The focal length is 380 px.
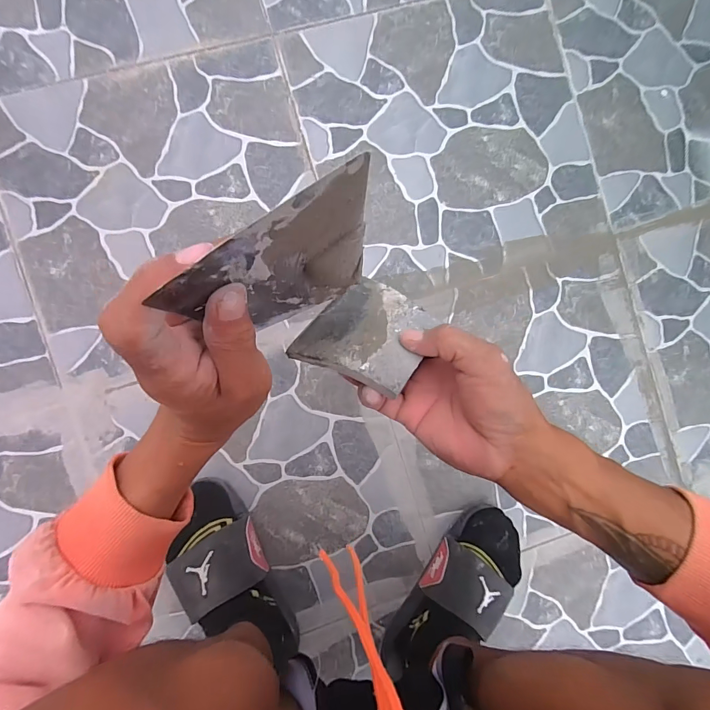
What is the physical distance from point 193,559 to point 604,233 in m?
0.704

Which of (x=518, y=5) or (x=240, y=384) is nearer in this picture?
(x=240, y=384)

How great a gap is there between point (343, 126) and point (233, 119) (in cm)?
14.8

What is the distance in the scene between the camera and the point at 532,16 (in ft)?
1.768

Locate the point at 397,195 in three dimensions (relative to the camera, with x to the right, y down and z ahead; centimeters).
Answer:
(6.0, -22.5, 53.6)

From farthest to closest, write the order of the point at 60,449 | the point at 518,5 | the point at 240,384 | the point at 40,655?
the point at 518,5 → the point at 60,449 → the point at 40,655 → the point at 240,384

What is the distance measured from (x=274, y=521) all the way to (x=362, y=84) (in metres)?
0.617

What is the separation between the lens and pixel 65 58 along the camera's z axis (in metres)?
0.491

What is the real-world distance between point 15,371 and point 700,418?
959 mm

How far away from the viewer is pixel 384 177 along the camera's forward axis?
0.535 meters

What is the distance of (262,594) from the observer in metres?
0.458

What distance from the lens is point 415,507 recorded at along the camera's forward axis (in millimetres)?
544

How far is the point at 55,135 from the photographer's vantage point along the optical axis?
0.491m

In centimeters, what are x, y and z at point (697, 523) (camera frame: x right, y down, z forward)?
(21.4, 10.5, 23.8)

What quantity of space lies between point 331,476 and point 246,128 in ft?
1.611

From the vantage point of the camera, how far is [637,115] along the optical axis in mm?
553

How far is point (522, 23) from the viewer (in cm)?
53.8

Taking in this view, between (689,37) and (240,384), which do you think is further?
(689,37)

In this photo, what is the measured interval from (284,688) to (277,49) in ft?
2.368

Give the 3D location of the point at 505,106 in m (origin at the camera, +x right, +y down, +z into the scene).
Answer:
(0.214, -0.354, 0.541)

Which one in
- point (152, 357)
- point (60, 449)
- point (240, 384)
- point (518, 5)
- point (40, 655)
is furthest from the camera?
point (518, 5)

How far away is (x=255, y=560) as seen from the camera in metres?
0.486

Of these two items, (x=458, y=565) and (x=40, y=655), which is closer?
(x=40, y=655)
